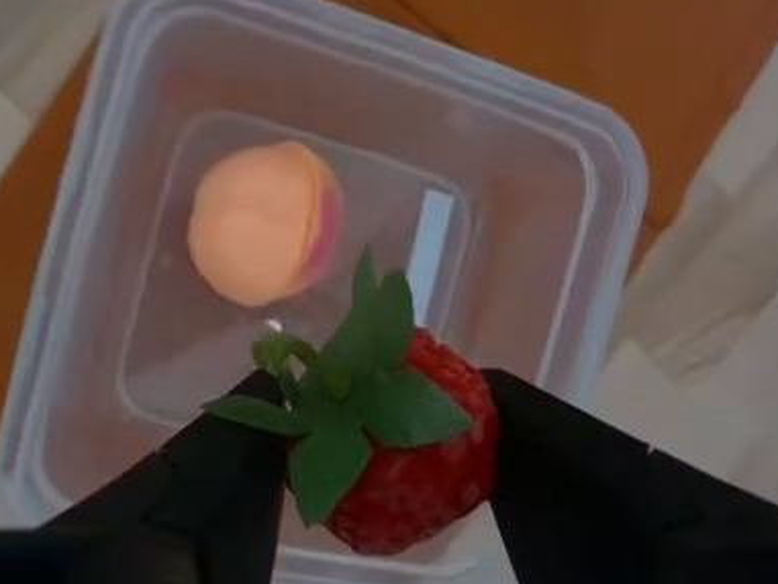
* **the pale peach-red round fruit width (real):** 5.3cm
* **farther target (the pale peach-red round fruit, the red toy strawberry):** The pale peach-red round fruit
